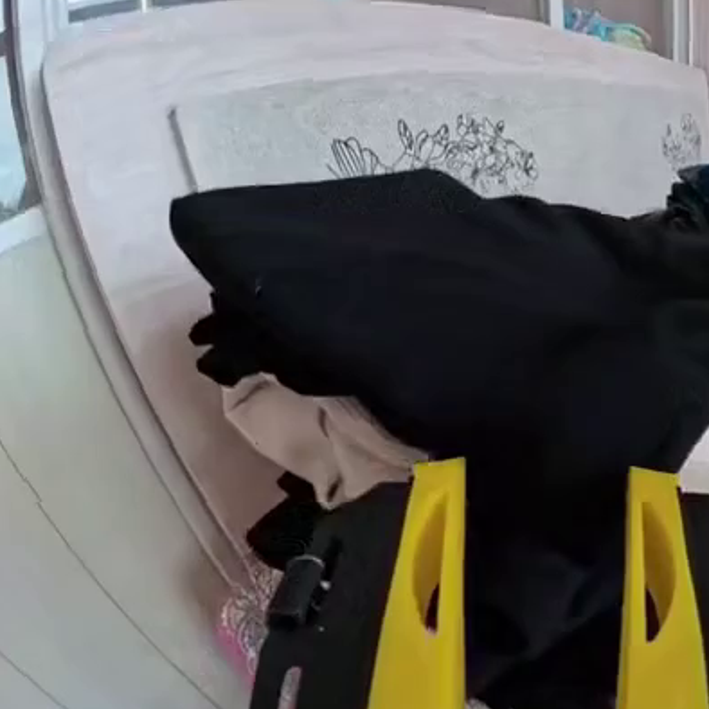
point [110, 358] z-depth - 0.50 meters
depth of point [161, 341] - 0.52 meters
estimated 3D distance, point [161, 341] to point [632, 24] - 1.79 meters
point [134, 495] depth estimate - 0.57 meters
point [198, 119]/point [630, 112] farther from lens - point [630, 112]
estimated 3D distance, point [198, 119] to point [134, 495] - 0.40 meters
